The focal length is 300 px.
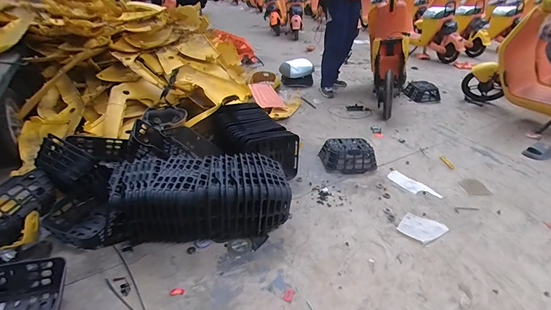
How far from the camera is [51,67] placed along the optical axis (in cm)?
179.2

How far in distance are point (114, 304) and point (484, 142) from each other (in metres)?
2.401

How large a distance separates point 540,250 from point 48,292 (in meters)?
1.926

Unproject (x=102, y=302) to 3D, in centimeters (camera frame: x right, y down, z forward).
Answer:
(-59.1, 50.3, 102.4)

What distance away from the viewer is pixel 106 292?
3.460 ft

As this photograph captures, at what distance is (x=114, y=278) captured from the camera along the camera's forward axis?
3.604ft

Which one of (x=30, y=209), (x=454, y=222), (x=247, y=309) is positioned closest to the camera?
(x=247, y=309)

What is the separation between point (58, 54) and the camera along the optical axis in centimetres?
180.0

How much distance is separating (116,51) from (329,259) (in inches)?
73.35

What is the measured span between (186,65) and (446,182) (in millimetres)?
1795

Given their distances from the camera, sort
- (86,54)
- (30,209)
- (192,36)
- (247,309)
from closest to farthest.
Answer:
(247,309), (30,209), (86,54), (192,36)

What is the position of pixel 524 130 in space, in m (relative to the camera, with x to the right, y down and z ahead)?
(1.880, -0.182, 2.264)

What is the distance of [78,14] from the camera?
207.3 centimetres

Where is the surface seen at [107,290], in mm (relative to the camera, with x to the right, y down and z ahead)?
(-595, 479, 1063)

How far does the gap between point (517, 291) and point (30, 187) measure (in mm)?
1898

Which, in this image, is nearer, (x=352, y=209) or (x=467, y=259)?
(x=467, y=259)

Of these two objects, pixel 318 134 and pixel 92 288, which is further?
pixel 318 134

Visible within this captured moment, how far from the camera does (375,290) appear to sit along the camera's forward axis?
111.3 centimetres

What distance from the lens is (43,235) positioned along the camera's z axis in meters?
1.212

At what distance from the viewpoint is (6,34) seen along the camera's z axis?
1615mm

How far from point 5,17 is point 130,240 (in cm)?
141.4

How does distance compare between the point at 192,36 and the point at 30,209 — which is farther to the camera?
the point at 192,36

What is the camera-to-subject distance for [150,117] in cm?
180.8
